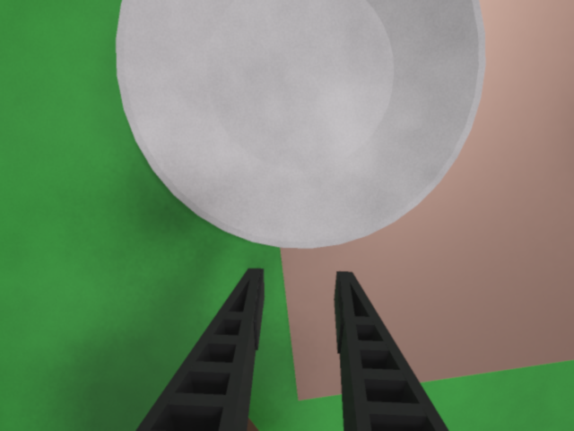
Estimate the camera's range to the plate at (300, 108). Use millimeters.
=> Around 196 millimeters.
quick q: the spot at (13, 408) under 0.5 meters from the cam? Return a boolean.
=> True
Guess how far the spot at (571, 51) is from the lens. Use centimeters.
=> 20.4 centimeters.
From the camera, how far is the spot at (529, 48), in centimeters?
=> It's 20.2 centimeters away.
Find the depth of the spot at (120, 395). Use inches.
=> 8.9 inches from the camera.
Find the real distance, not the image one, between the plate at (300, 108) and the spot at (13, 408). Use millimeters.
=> It's about 216 millimeters.
